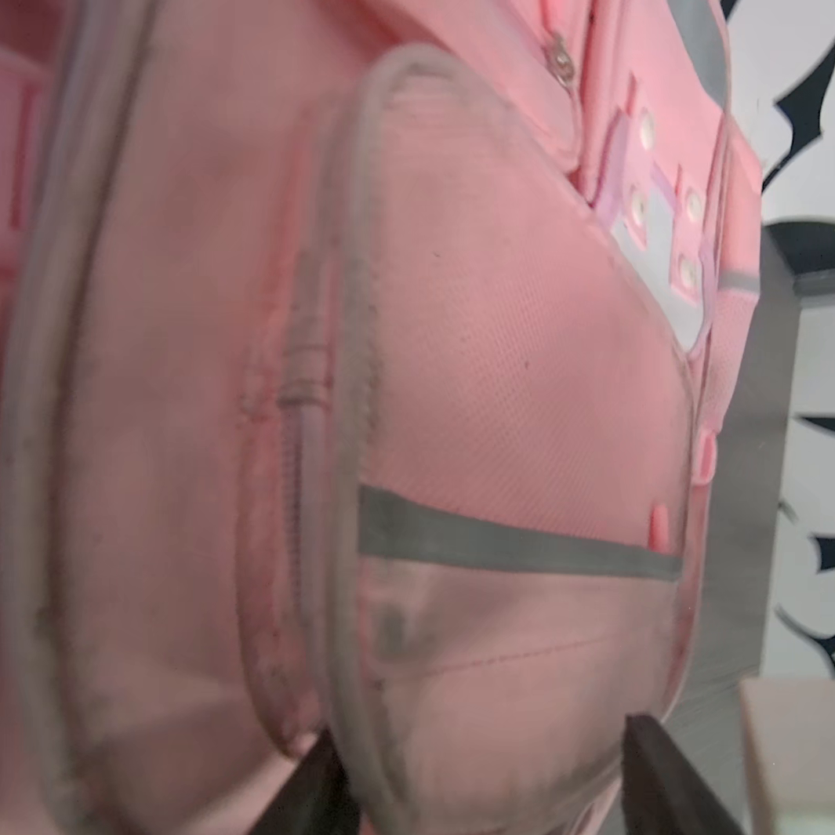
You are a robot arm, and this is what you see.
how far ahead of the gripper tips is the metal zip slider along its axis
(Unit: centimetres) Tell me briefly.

Looks like 12.9 cm.

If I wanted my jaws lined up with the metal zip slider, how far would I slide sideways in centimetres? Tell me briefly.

Estimate: 2.5 cm to the right.

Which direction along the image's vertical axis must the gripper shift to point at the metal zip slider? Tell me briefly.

Up.

